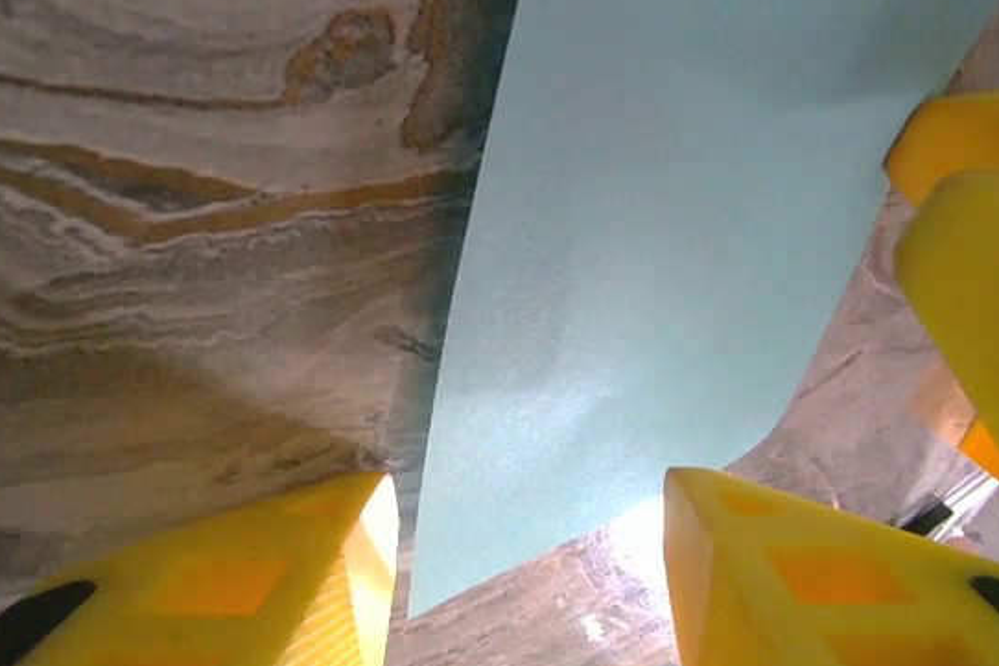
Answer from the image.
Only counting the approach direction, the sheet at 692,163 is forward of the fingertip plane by 1.9 cm.
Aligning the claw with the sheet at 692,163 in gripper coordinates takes 2.1 cm to the right and 4.0 cm up.
